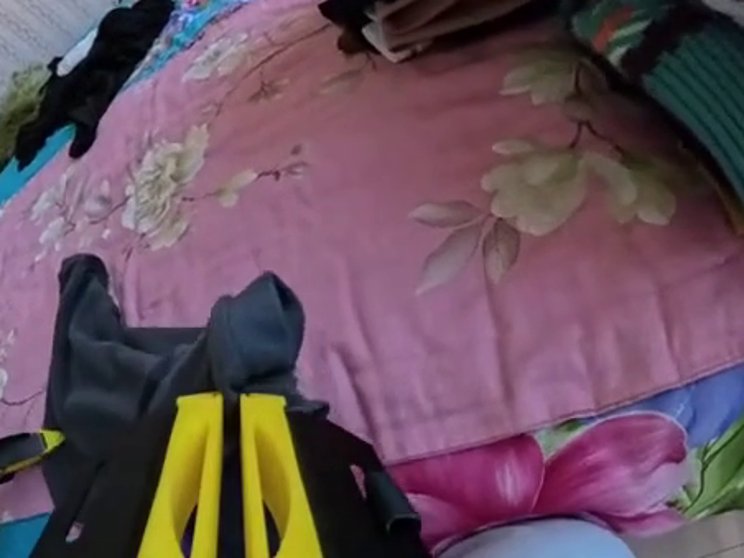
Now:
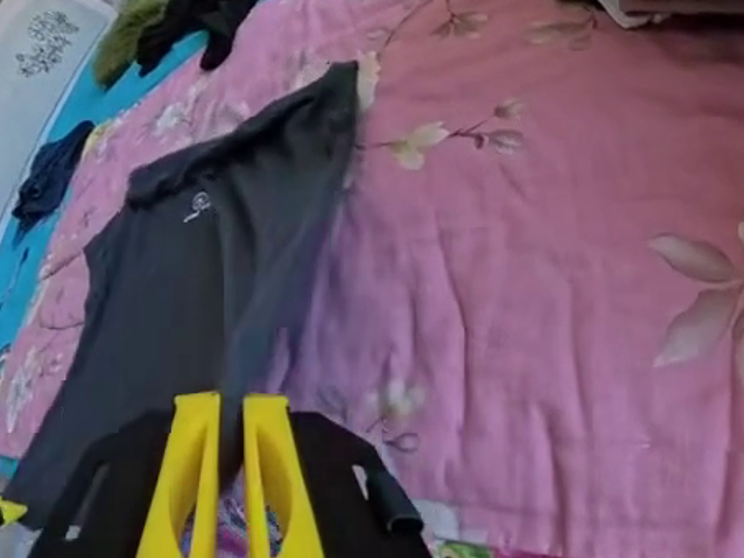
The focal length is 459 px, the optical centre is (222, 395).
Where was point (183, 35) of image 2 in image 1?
[55, 129]
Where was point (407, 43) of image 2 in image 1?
[230, 112]
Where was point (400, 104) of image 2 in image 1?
[223, 161]
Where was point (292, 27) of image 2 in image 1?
[143, 112]
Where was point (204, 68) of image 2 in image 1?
[73, 156]
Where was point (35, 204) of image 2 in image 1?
out of view
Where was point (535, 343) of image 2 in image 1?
[325, 306]
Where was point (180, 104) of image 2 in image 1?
[53, 190]
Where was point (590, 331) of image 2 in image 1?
[365, 286]
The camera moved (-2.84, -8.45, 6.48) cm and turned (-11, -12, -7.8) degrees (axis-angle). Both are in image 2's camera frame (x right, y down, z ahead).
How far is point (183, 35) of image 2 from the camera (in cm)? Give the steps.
Match in image 1: (55, 129)
Lens distortion: too large to triangulate
Depth ≈ 92.9 cm
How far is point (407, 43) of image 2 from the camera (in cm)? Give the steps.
Match in image 1: (230, 112)
Lens distortion: too large to triangulate
Depth ≈ 39.5 cm
